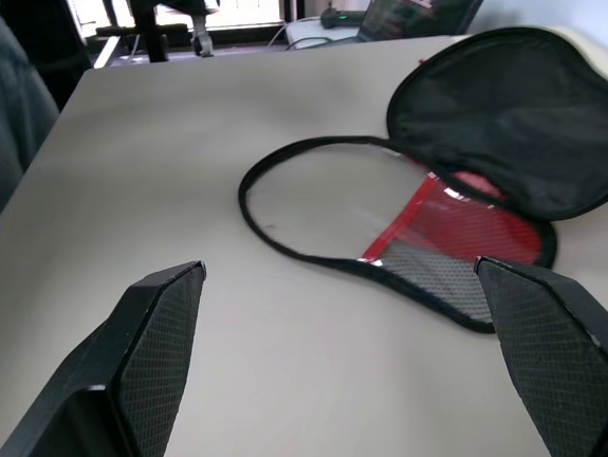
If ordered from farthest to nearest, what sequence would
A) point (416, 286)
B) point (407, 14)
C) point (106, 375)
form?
point (407, 14), point (416, 286), point (106, 375)

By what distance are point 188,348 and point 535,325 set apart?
0.233ft

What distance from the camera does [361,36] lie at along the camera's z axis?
0.989m

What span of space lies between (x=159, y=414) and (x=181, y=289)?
0.024m

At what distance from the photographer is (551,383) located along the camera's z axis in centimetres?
7.4

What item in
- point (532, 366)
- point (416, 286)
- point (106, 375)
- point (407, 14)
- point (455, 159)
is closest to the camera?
point (106, 375)

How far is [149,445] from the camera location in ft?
0.221

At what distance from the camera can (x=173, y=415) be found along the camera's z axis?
3.09 inches

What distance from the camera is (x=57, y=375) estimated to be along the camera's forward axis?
59 millimetres

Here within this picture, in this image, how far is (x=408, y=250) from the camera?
28.9cm

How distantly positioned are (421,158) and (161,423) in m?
0.325

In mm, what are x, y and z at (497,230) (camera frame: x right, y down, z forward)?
(139, 1, 301)

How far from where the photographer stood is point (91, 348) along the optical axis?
6.3 centimetres

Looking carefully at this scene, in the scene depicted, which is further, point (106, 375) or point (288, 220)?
point (288, 220)

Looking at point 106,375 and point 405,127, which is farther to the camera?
point 405,127

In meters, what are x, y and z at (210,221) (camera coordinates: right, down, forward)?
(-0.070, -0.005, 0.313)

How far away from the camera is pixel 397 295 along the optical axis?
0.260 meters

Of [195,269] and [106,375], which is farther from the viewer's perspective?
[195,269]

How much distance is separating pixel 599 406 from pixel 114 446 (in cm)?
7.4

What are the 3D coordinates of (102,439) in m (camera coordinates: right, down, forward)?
(-0.030, 0.031, 0.060)

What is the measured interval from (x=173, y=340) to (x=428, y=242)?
24.3cm

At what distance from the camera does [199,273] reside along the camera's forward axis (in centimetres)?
9.9

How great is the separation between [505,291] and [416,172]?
0.900 feet
